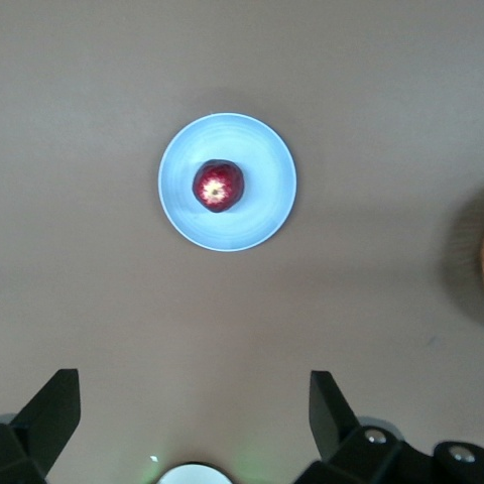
Query: Please state which is smaller in reality, the dark red apple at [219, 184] or the blue plate at [237, 138].
1: the dark red apple 2: the blue plate
Result: 1: the dark red apple
Query: What is the camera-frame offset (left/right, up/down, forward/back) of the dark red apple at [219, 184] relative to the blue plate at [237, 138]?
1: right 2.7 cm, up 7.6 cm and back 5.9 cm 2: left 2.7 cm, up 7.6 cm and back 5.9 cm 3: left 2.7 cm, down 7.6 cm and back 5.9 cm 4: right 2.7 cm, down 7.6 cm and back 5.9 cm
Result: 3: left 2.7 cm, down 7.6 cm and back 5.9 cm
